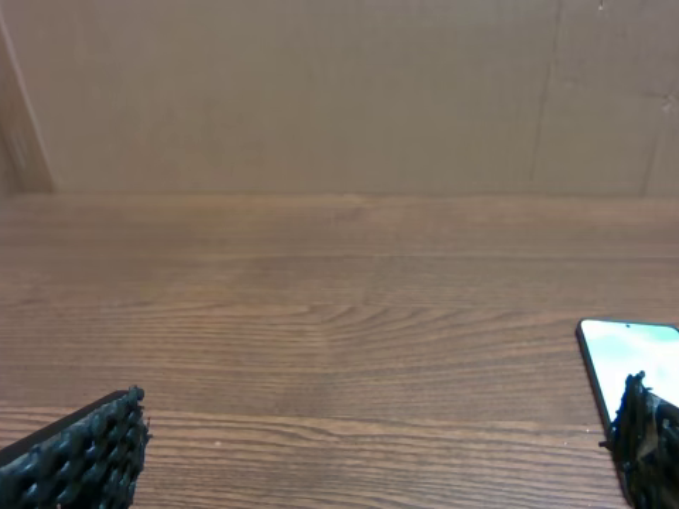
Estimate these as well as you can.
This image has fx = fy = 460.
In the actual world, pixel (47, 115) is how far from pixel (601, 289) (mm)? 695 mm.
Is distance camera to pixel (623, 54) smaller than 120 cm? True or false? True.
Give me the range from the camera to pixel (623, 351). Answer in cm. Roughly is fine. 32 cm.
